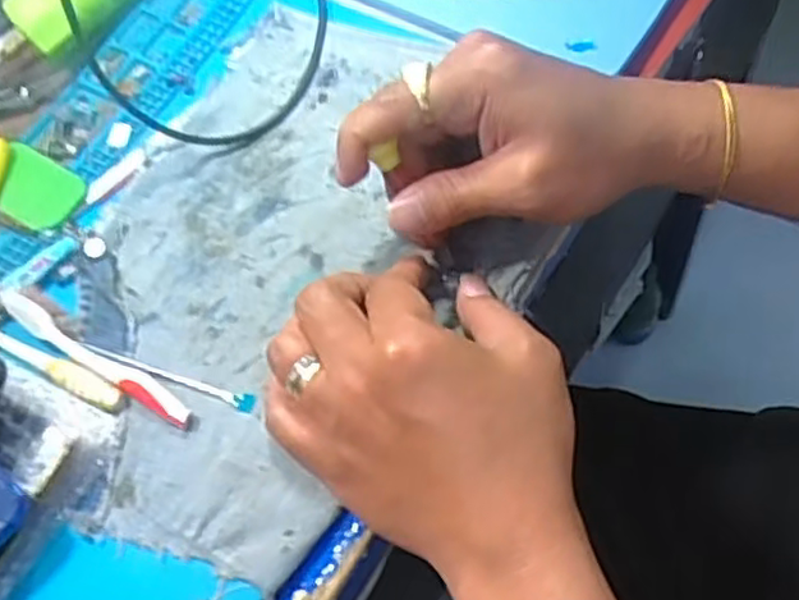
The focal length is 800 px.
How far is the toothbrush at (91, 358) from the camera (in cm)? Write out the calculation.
Opposite edges: (0, 295), (192, 420)
Real span across the line of sight: about 10.3 cm
Span in the image = sqrt((192 - 0)^2 + (420 - 295)^2) = 229 px
Depth = focal length * real span / span in the image = 800 * 10.3 / 229 = 36.0 cm
